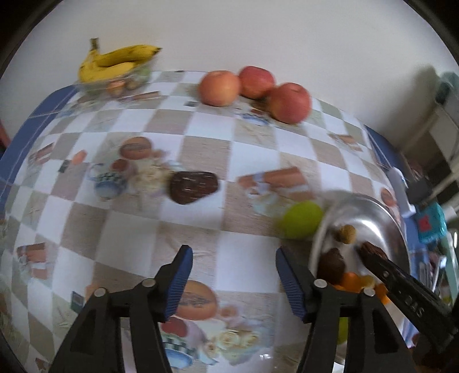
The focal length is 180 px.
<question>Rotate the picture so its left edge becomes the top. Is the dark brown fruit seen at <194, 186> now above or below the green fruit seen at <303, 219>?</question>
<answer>Above</answer>
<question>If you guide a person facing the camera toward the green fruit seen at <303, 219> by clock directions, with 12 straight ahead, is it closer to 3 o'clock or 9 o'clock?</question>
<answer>9 o'clock</answer>
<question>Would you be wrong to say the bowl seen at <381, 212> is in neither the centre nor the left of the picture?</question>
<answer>No</answer>
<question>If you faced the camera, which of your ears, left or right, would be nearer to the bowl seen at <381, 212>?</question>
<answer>Left</answer>
